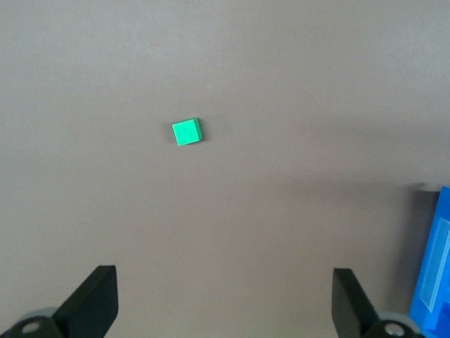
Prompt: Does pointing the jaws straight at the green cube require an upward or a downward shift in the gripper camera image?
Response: up

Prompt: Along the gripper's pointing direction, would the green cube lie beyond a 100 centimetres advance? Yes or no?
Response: No

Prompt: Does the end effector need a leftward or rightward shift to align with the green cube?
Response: left

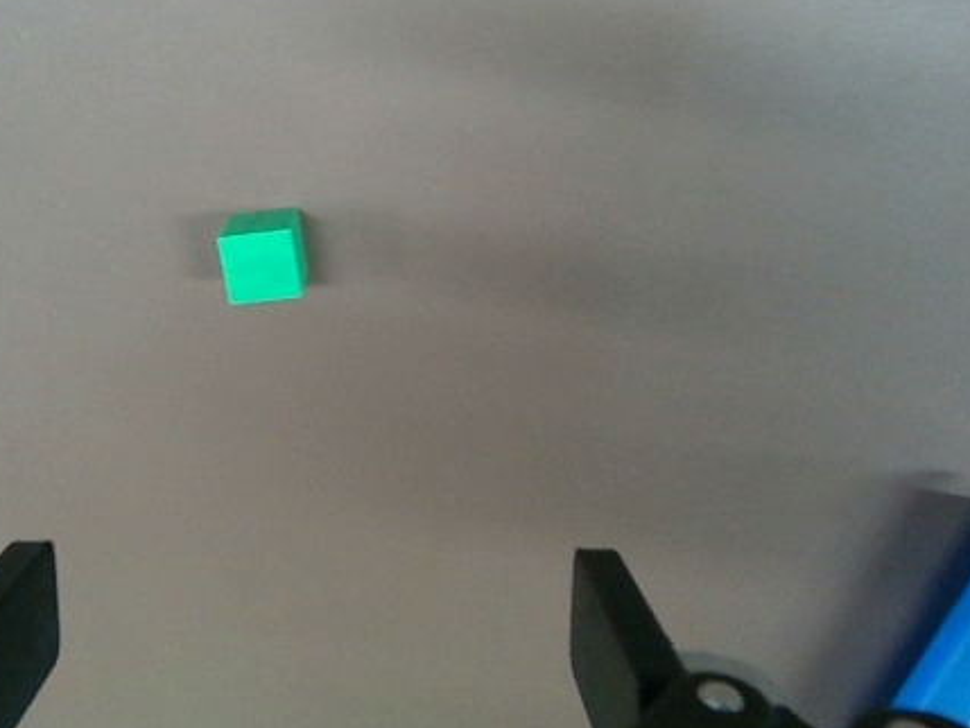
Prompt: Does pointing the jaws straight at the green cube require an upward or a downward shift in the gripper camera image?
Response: up

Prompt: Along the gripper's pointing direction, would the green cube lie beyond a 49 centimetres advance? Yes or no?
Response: No

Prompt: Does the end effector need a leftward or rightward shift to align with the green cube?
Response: left

